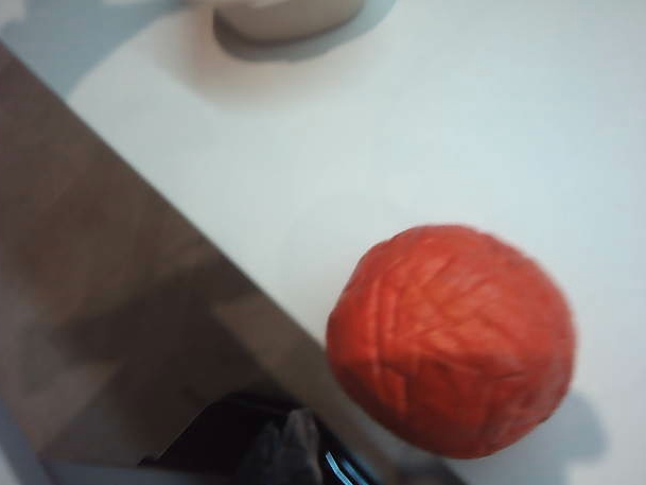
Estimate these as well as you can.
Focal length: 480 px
The camera sees the spot at (486, 83) at a depth of 23.7 centimeters.
The z-distance from the camera to the spot at (453, 250) is 14.5 centimeters.
In this image, the depth of the spot at (46, 306) is roughly 124.6 centimeters.
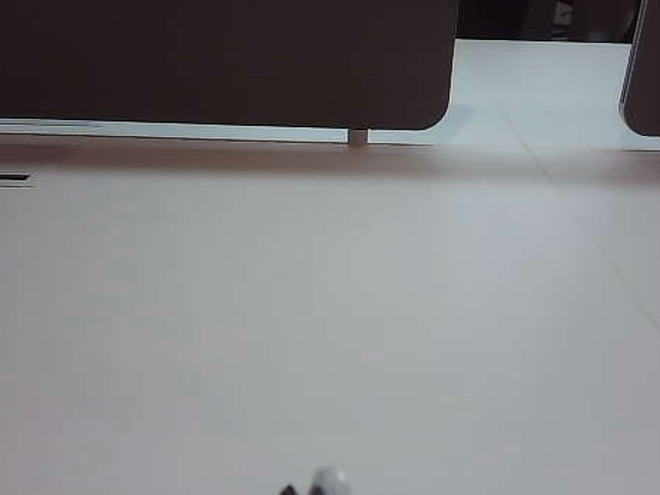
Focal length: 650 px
The camera sees the spot at (60, 272) at a depth of 49.2 centimeters.
The z-distance from the camera to the spot at (455, 59) is 124.2 centimeters.
In this image, the depth of the spot at (224, 358) is roughly 40.1 centimeters.
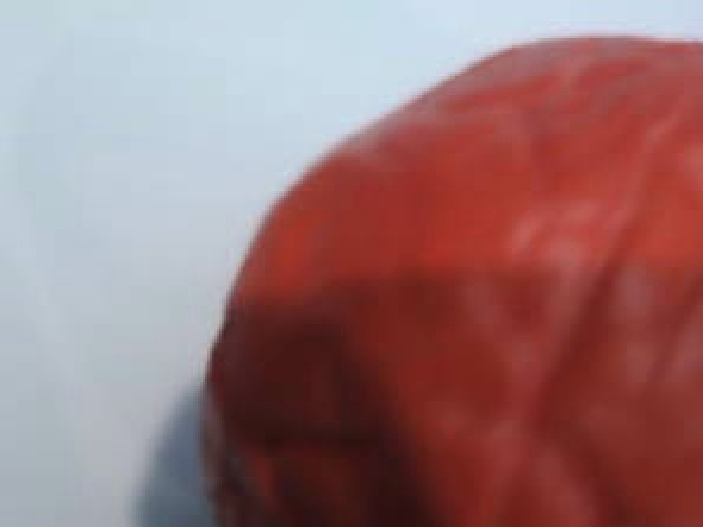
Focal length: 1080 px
The camera sees the spot at (654, 227) at a depth of 8.3 centimeters.
The z-distance from the camera to the spot at (75, 449) is 15.1 centimeters.
In this image, the depth of the spot at (637, 17) is roughly 16.1 centimeters.
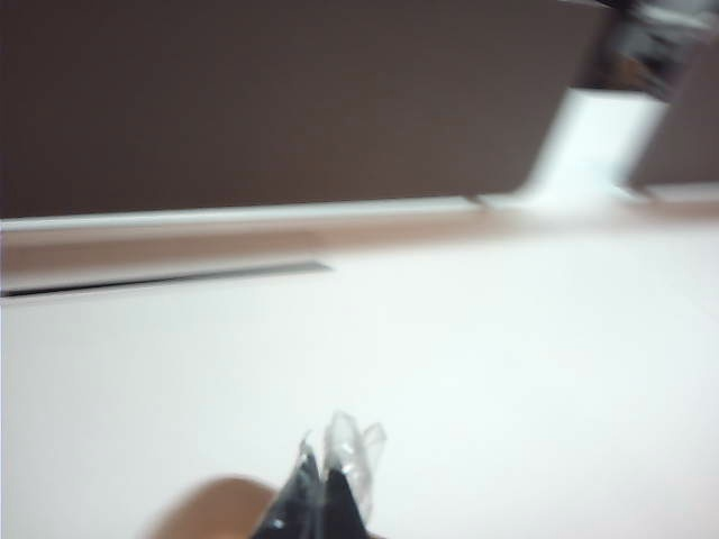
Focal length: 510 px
The camera sees the spot at (634, 276) at a depth of 79.0 centimeters.
The z-distance from the camera to the spot at (48, 23) is 51.5 centimeters.
In this image, the depth of the spot at (300, 201) is roughly 75.3 centimeters.
